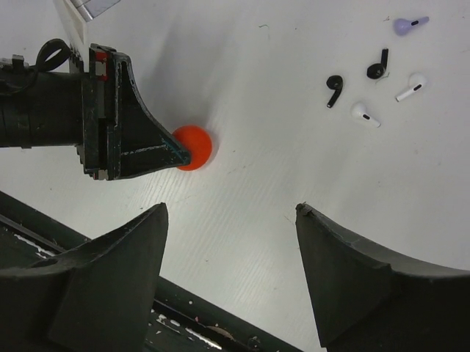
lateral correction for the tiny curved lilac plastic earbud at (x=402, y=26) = right
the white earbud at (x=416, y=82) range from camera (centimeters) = 28.5
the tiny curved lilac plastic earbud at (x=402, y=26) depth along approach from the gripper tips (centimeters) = 21.1
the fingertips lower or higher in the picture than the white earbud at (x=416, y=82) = lower
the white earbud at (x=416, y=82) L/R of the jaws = right
